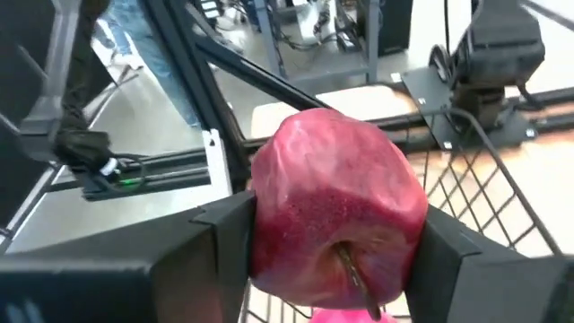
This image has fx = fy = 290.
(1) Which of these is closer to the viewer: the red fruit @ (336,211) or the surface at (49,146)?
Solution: The closer one is the red fruit @ (336,211).
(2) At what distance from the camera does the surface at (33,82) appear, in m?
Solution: The camera is 2.050 meters from the surface at (33,82).
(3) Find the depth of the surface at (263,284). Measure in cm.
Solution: Estimated at 9.1 centimeters.
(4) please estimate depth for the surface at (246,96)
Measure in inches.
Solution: Close to 80.6 inches.
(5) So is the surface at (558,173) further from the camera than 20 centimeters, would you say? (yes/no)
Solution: Yes.
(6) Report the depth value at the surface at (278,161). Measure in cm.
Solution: It's 8.5 centimeters away.
